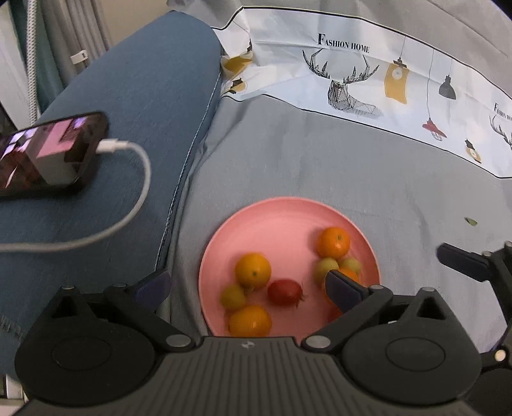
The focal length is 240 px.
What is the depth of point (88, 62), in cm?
44.3
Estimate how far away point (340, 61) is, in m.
0.442
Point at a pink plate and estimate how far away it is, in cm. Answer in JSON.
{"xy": [281, 228], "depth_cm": 28.2}
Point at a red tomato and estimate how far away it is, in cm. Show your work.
Location: (285, 292)
Edge pixels: (285, 278), (285, 306)
Size in pixels = 306 - 278 = 28 px
Physical size ≈ 2.8 cm
Depth = focal length · physical size / size in pixels = 240 · 2.8 / 28 = 24.0 cm
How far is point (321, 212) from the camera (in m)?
0.282
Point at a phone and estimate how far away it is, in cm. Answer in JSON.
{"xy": [52, 156], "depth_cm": 13.0}
